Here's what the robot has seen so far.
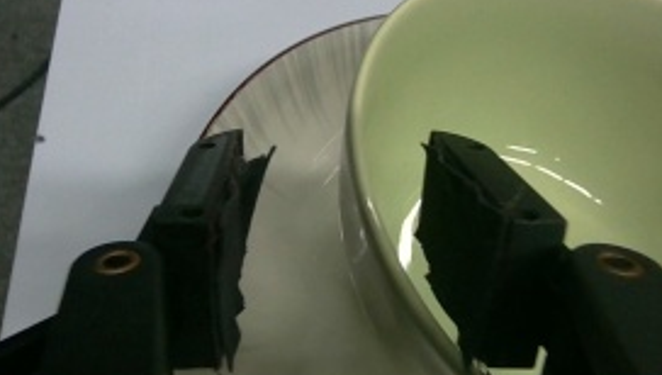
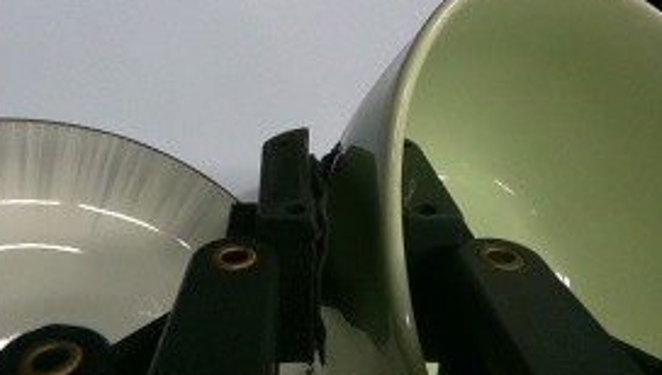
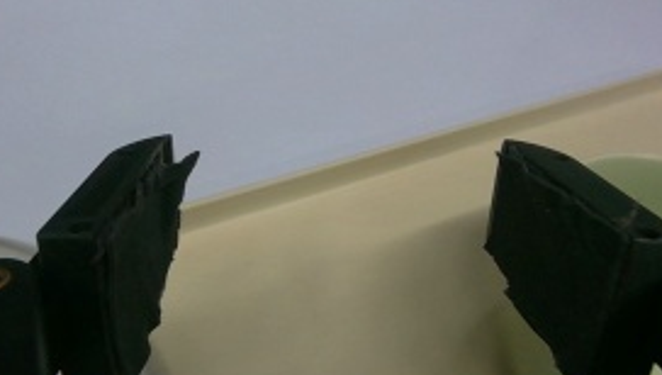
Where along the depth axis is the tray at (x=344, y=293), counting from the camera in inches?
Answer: about 8.8 in
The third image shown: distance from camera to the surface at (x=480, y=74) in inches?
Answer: about 13.2 in
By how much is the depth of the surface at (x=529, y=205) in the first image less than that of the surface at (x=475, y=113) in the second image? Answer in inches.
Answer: 3.9 in
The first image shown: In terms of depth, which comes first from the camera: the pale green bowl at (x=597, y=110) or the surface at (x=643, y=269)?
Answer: the surface at (x=643, y=269)
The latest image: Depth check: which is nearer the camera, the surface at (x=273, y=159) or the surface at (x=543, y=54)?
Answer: the surface at (x=273, y=159)
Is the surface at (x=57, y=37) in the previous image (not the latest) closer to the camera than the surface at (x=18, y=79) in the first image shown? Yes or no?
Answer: yes
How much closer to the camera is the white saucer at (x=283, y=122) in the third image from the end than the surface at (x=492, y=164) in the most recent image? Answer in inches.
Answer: 4.9 in
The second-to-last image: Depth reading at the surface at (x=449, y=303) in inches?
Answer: about 3.0 in
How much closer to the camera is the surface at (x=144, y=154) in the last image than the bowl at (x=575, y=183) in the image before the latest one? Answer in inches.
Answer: 3.9 in
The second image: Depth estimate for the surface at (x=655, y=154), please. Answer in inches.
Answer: about 7.0 in
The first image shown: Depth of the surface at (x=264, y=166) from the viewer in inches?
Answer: about 6.2 in
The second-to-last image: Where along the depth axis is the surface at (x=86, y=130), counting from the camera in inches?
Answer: about 7.0 in
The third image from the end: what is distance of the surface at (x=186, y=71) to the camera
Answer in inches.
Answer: about 7.4 in
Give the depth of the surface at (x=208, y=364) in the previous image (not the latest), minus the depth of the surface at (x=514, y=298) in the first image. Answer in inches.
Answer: -1.0 in
